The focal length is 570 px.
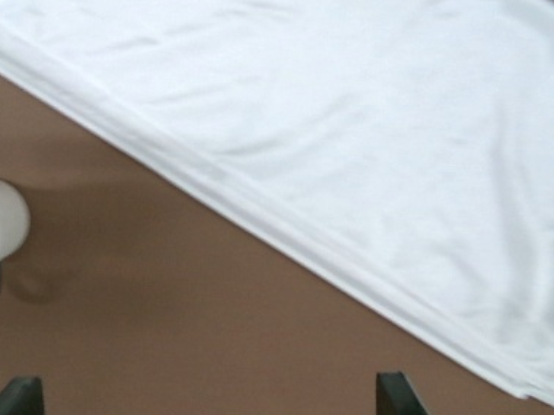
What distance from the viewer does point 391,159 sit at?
58.0 cm

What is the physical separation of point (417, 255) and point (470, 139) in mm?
131

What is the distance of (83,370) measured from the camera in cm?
59.8

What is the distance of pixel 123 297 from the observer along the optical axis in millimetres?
590

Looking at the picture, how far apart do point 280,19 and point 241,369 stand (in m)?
0.37

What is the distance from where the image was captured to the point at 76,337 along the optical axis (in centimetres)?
59.2

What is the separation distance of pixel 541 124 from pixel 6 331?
59.5 cm

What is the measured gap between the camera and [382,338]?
0.61 meters

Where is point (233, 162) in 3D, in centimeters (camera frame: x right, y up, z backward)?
(-4.4, 4.6, -57.1)

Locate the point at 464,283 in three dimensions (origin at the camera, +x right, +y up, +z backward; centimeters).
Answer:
(19.5, -7.9, -60.4)

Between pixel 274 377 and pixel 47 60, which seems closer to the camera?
pixel 47 60

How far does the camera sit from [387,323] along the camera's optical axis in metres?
0.61

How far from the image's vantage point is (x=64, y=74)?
547 millimetres

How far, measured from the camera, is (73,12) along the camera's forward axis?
539mm

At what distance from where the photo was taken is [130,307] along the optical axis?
0.59 meters

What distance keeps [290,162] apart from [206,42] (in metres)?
0.15

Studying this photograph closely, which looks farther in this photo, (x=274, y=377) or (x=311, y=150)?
(x=274, y=377)

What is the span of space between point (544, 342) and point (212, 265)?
1.188 ft

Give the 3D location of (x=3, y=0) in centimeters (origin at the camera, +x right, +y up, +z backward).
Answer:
(-26.9, 20.4, -53.0)

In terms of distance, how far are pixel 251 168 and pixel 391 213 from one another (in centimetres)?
15.1

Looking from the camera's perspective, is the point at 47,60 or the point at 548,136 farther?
the point at 548,136
